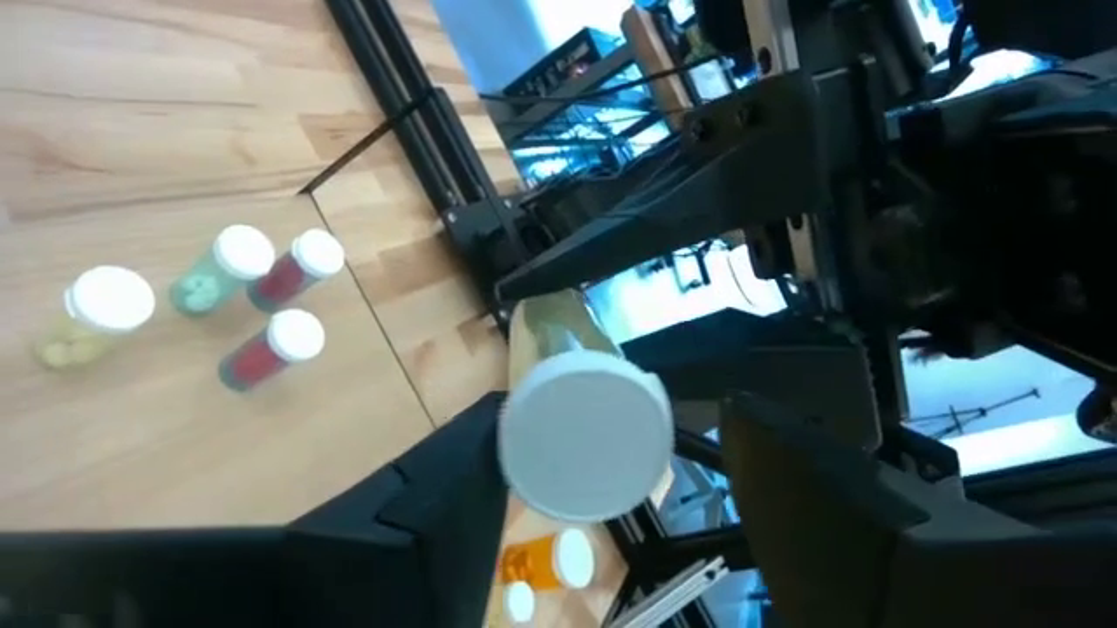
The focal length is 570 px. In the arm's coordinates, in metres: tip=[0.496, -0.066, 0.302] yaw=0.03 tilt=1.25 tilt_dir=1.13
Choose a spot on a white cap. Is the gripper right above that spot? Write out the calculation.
White cap: at (587, 428)
Where the gripper would land: (42, 606)
Gap right in the picture ≈ -0.018 m (as if seen from straight overhead; perspective puts the point's pixel right of the landing spot)
Gap up in the picture ≈ -0.012 m (as if seen from straight overhead; perspective puts the point's pixel above the landing spot)
Picture right, in the arm's axes = (cos(yaw), sin(yaw)) = (cos(0.03), sin(0.03)) = (1.000, 0.030)
Picture up, in the arm's axes = (-sin(yaw), cos(yaw)) = (-0.030, 1.000)
Move = gap right · picture right + gap up · picture up = -0.018 · (1.000, 0.030) + (-0.012) · (-0.030, 1.000) = (-0.018, -0.013) m
New position = tip + move = (0.496, -0.066) + (-0.018, -0.013) = (0.478, -0.079) m
Distance to move = √((-0.018)² + (-0.013)²) = 0.022 m
Lined up (within 0.02 m)? 0.022 ≥ 0.02, so no
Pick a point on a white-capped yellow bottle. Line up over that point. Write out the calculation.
White-capped yellow bottle: at (110, 295)
Where the gripper would land: (42, 606)
Gap right in the picture ≈ -0.055 m (as if seen from straight overhead; perspective puts the point's pixel right of the landing spot)
Gap up in the picture ≈ 0.089 m
Picture right, in the arm's axes = (cos(yaw), sin(yaw)) = (cos(0.03), sin(0.03)) = (1.000, 0.030)
Picture up, in the arm's axes = (-sin(yaw), cos(yaw)) = (-0.030, 1.000)
Move = gap right · picture right + gap up · picture up = -0.055 · (1.000, 0.030) + 0.089 · (-0.030, 1.000) = (-0.058, 0.087) m
New position = tip + move = (0.496, -0.066) + (-0.058, 0.087) = (0.438, 0.021) m
Distance to move = √((-0.058)² + 0.087²) = 0.105 m
Lined up to begin with (within 0.02 m)? 0.105 ≥ 0.02, so no
